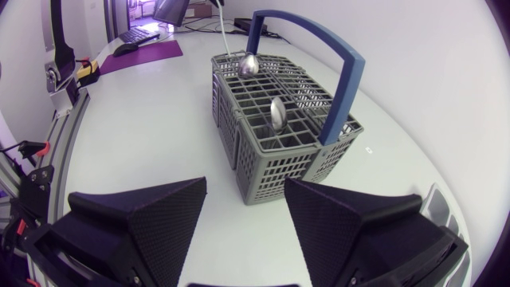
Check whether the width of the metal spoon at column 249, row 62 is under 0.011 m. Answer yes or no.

No.

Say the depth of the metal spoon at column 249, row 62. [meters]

I'd say 0.229 m.

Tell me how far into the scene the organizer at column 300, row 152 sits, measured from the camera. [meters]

Around 0.164 m.

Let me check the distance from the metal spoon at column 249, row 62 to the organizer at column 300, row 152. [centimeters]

Around 13.9 cm, point to point.

